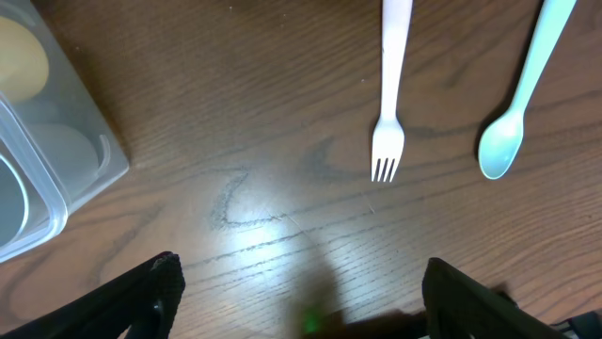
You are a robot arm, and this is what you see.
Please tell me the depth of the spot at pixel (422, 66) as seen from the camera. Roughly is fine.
24 cm

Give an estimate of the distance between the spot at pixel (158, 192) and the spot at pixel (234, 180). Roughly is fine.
7 cm

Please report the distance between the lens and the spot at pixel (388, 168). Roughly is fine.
26 cm

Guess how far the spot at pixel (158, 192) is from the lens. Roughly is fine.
26 cm

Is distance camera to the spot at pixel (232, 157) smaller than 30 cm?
yes

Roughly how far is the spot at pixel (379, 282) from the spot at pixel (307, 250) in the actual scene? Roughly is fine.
8 cm

